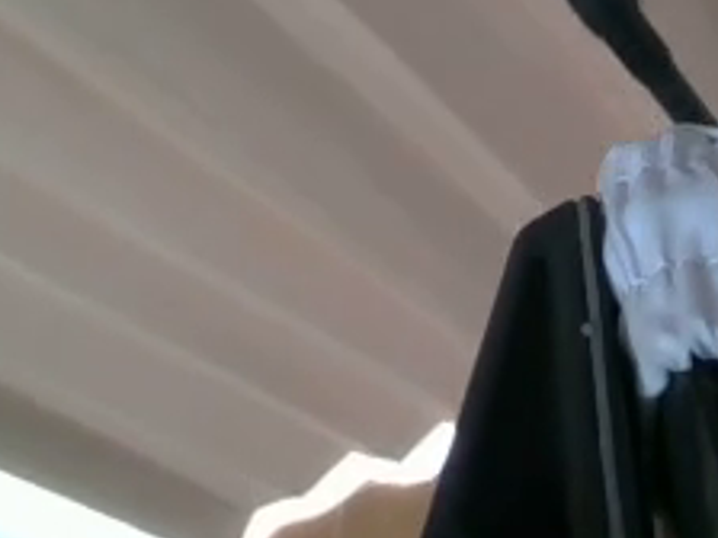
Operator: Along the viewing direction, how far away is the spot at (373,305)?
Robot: 1.30 m
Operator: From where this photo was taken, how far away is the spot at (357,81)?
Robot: 1.01 m
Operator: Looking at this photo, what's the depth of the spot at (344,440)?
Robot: 1.62 m
